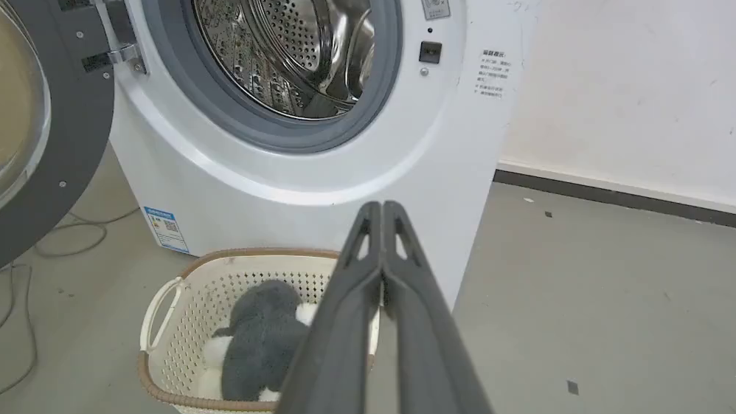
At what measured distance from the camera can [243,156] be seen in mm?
559

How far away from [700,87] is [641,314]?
1.639ft

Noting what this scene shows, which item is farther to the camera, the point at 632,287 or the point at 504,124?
the point at 632,287

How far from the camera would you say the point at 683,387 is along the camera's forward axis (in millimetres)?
587

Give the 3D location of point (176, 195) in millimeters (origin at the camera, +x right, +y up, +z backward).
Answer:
(-336, 21, -637)

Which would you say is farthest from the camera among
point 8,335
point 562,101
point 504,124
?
point 562,101

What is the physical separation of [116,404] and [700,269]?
1.168 m

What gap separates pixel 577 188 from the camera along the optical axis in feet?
3.094

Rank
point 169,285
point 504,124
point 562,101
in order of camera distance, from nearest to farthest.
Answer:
1. point 504,124
2. point 169,285
3. point 562,101

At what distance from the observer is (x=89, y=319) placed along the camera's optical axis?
666 millimetres

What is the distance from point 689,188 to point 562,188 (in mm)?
297

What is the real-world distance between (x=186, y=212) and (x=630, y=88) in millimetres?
956

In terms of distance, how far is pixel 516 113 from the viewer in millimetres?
872

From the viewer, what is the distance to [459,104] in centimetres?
39.3

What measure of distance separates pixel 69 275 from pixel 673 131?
1.358 metres

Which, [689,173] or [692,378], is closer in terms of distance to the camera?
[692,378]

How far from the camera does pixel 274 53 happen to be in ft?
2.711

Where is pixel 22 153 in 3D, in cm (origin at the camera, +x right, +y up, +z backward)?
(-41.2, 6.4, -42.0)

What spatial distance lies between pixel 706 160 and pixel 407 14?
88.8 cm

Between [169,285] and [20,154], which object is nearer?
[20,154]

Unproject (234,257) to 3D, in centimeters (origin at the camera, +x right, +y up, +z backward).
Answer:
(-21.8, -8.3, -59.7)

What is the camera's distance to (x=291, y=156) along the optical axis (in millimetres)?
532

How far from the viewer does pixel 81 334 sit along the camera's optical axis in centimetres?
64.3
